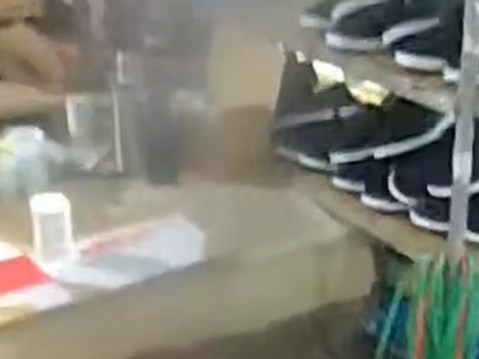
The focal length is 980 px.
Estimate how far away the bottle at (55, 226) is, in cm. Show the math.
Opposite edges: (48, 191), (55, 261)
Actual size: about 12.0 cm
Size in the image = sqrt((55 - 48)^2 + (261 - 191)^2) = 70 px
Distance = focal length * actual size / size in the image = 980 * 12.0 / 70 = 168.0 cm
